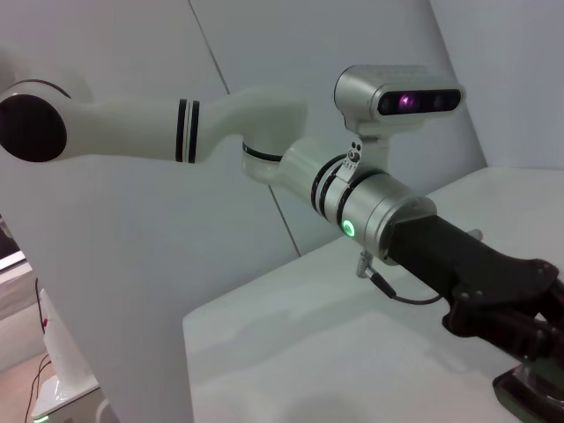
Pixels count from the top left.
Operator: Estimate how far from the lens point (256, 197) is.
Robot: Measured from the camera, point (256, 197) is 87.5 cm away.
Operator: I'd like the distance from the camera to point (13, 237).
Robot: The distance from the camera to point (13, 237) is 80.0 cm.
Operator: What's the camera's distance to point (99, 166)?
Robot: The estimated depth of point (99, 166) from the camera is 80.8 cm.
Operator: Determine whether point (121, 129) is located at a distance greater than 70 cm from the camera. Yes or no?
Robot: No
